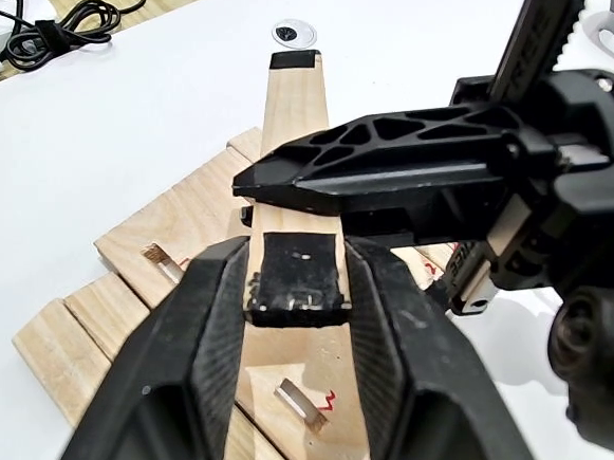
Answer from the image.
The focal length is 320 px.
Input: Who's closer to the camera, the wooden bar located at x=295, y=122 or pixel x=223, y=192?
Output: the wooden bar located at x=295, y=122
Input: Would pixel x=311, y=384 be farther from the viewpoint than pixel x=401, y=324? Return a boolean.
Output: true
Input: Is pixel x=613, y=357 or is pixel x=113, y=154 the farther one from the camera?
Output: pixel x=113, y=154
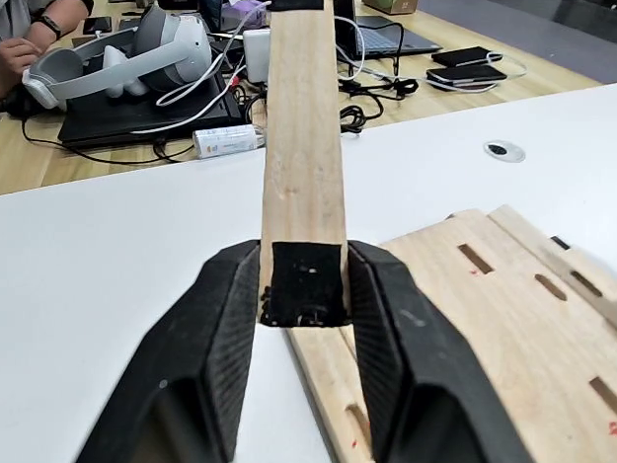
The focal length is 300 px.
Input: Who's closer to the camera, pixel x=506, y=305 or the bar located at x=305, y=143?
Output: the bar located at x=305, y=143
Input: Would pixel x=393, y=57 be farther from the viewpoint than pixel x=89, y=315? Return a boolean.
Output: true
Input: Is pixel x=597, y=356 or is pixel x=184, y=192 the farther one from the camera?
Output: pixel x=184, y=192
